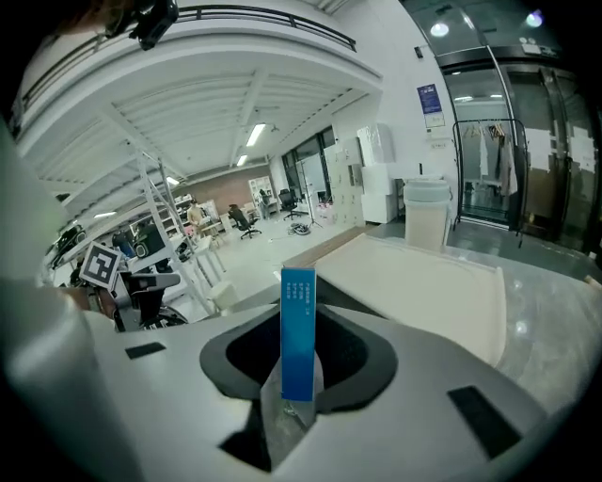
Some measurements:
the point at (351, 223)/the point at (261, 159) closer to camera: point at (351, 223)
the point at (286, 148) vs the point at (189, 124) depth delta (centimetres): 266
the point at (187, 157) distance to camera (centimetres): 289
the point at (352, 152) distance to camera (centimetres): 220
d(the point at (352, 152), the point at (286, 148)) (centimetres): 296
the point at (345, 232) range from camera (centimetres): 263
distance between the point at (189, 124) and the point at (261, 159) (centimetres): 371
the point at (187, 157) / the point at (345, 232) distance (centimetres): 440
